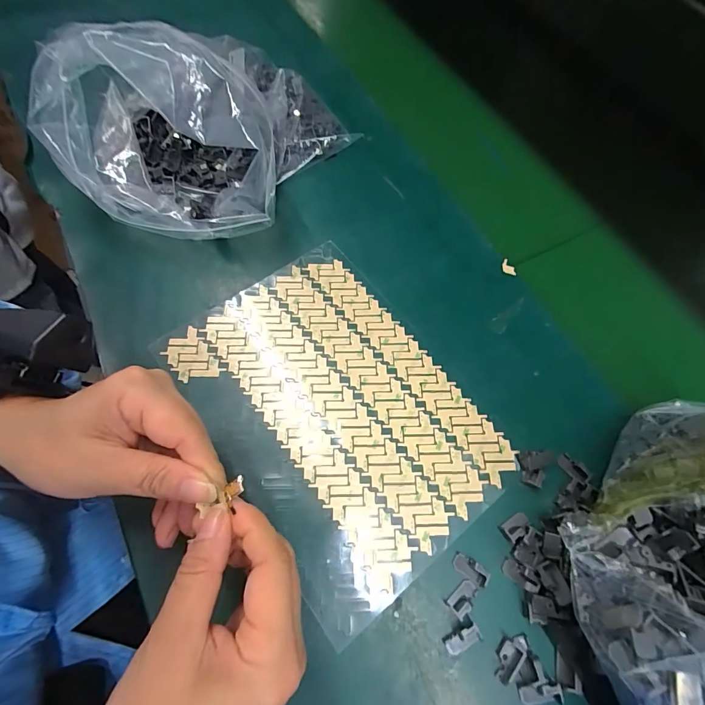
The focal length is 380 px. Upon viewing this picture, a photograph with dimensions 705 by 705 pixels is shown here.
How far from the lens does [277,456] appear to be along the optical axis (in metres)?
0.26

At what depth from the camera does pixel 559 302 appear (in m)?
0.33

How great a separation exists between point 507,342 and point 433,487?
134 millimetres

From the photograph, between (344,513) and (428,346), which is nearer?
(344,513)

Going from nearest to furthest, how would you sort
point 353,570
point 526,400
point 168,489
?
point 168,489
point 353,570
point 526,400

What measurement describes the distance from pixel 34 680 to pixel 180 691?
13.9 cm

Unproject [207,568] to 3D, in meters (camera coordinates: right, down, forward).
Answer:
(-0.061, 0.090, 0.158)

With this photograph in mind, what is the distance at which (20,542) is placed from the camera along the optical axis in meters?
0.20

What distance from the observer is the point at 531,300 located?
1.082 ft

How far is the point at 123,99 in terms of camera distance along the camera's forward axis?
351 mm

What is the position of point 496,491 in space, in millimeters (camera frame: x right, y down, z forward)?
(100, 97, 263)

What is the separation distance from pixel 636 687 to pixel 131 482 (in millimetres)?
243

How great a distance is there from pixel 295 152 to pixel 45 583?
37.8 cm

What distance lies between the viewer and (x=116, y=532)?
0.944ft

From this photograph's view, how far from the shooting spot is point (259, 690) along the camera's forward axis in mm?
136

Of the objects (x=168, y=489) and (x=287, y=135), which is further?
(x=287, y=135)

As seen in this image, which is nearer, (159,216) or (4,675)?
(4,675)

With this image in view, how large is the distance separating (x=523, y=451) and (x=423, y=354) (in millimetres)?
101

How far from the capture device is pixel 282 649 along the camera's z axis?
14.2cm

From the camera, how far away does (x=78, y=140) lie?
32.1 cm

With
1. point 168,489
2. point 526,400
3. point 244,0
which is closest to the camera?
point 168,489

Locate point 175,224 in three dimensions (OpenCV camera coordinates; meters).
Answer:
(-0.148, -0.107, 0.317)

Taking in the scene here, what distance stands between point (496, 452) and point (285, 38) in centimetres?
55.7
